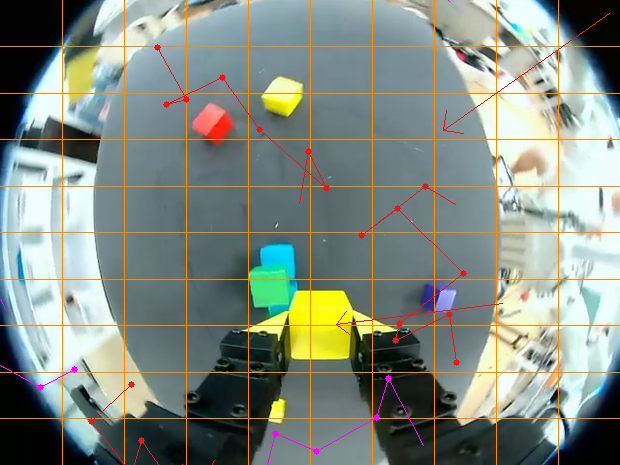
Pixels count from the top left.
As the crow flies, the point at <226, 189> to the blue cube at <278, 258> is 9.9 cm.
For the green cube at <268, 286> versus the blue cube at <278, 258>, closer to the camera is the green cube.
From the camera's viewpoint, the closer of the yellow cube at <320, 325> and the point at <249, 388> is the point at <249, 388>.
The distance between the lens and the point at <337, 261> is 22.0 cm.
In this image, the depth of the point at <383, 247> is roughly 22.4 cm.
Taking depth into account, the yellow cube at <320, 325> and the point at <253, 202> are 15.6 cm apart.
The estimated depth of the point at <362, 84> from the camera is 21.0 cm.
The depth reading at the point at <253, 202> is 20.8 cm.
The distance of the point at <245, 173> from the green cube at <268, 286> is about 12.6 cm.
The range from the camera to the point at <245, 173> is 20.6 cm.
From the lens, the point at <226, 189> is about 20.5 cm away.
